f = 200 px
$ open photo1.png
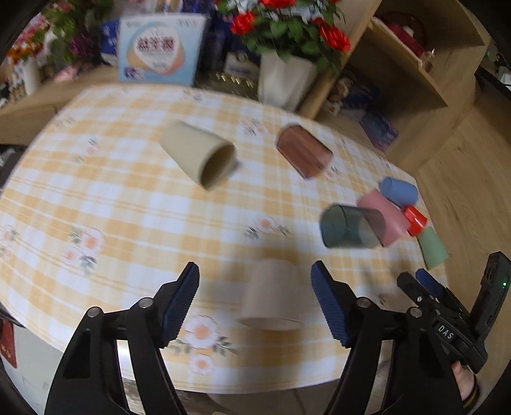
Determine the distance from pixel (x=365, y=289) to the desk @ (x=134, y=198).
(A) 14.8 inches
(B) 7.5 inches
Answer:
A
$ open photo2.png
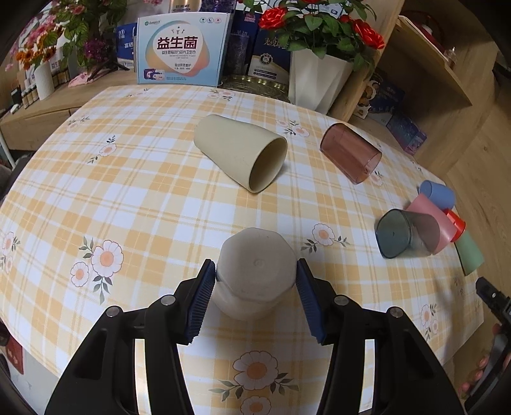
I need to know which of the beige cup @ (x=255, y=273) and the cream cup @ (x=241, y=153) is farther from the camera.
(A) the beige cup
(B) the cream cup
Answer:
B
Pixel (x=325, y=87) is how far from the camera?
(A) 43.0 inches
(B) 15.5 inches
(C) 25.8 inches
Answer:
B
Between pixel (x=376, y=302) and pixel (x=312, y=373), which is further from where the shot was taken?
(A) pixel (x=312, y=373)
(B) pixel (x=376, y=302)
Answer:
B
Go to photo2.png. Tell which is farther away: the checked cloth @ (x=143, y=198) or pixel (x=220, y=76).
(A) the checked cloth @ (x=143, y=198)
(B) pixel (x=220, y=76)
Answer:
B
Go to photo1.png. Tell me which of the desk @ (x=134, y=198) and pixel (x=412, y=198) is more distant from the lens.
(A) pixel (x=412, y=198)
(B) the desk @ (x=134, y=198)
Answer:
A
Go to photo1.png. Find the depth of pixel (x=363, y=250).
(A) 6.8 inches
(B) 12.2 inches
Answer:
B
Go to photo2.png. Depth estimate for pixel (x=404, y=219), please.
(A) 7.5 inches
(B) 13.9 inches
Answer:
A
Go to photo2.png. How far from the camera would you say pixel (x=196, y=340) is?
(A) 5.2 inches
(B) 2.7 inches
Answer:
A
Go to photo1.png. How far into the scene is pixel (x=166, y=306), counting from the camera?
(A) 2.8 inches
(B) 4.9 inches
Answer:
A
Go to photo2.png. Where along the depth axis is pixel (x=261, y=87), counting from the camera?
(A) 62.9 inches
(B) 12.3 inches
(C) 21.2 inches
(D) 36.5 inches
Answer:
C
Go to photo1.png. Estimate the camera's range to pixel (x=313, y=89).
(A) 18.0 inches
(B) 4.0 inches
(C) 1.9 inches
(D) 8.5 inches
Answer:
A
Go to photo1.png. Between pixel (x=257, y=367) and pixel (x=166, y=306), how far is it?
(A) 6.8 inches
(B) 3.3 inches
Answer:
A
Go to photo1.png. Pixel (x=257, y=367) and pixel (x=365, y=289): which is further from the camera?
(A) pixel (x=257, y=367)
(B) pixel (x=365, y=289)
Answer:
B
